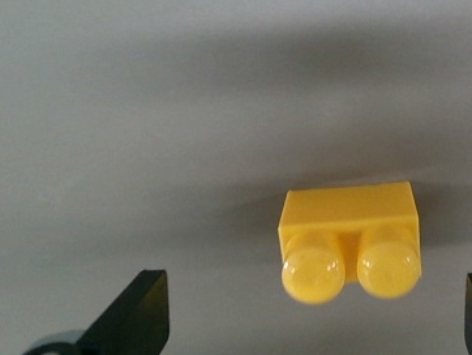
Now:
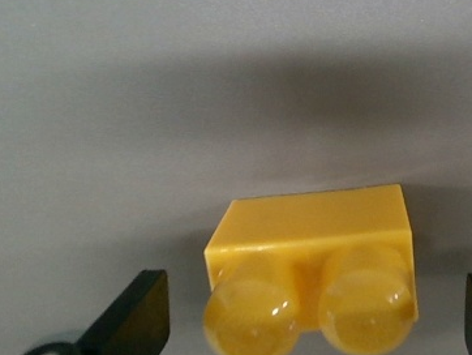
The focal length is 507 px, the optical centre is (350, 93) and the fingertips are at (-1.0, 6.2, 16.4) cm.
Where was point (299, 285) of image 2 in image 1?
[343, 250]
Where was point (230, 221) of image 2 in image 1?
[290, 206]
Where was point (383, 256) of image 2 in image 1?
[399, 233]
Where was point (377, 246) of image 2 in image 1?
[394, 225]
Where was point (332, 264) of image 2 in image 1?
[365, 237]
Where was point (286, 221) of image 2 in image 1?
[330, 207]
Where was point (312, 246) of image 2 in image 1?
[350, 225]
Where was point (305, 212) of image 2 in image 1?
[343, 201]
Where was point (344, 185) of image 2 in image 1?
[368, 182]
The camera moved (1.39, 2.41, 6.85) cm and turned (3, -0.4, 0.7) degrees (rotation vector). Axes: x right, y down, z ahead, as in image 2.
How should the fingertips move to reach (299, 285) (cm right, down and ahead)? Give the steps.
Match in image 1: (343, 250)
Lens distortion: small
Corrected for the turn = (343, 250) rotated by (-3, 0.4, -0.7) degrees = (349, 280)
Shift in x = 349 − 299 = 50 px
Pixels from centre = 349 − 350 = -1 px
Depth = (focal length × move right − pixels from centre × move ahead) ÷ shift = (507 × 1.39 − (-1) × 6.85) ÷ 50 = (704.73 − (-6.85)) ÷ 50 = 711.58 ÷ 50 = 14.2 cm
Right of the camera = (x − centre x) × depth ÷ focal length = (299 − 350) × 14.2 ÷ 507 = -1.4 cm
Down from the camera = (y − centre y) × depth ÷ focal length = (285 − 93) × 14.2 ÷ 507 = 5.4 cm
Offset = (right, down, depth) − fingertips = (-1.4, 5.4, 14.2) − (-1.0, 6.2, 16.4) = (-0.4, -0.8, -2.2) cm
Between the fingers? maybe
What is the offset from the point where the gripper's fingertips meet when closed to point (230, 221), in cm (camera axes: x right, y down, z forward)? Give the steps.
Match in image 1: (290, 206)
Lens distortion: small
Corrected for the turn = (290, 206) rotated by (-3, 0.4, -0.7) degrees = (294, 235)
Shift in x = 294 − 230 = 64 px
Pixels from centre = 294 − 350 = -56 px
Depth = (focal length × move right − pixels from centre × move ahead) ÷ shift = (507 × 1.39 − (-56) × 6.85) ÷ 64 = (704.73 − (-383.6)) ÷ 64 = 1088.33 ÷ 64 = 17.0 cm
Right of the camera = (x − centre x) × depth ÷ focal length = (230 − 350) × 17.0 ÷ 507 = -4.0 cm
Down from the camera = (y − centre y) × depth ÷ focal length = (221 − 93) × 17.0 ÷ 507 = 4.3 cm
Offset = (right, down, depth) − fingertips = (-4.0, 4.3, 17.0) − (-1.0, 6.2, 16.4) = (-3.0, -1.9, 0.6) cm
Between the fingers? no
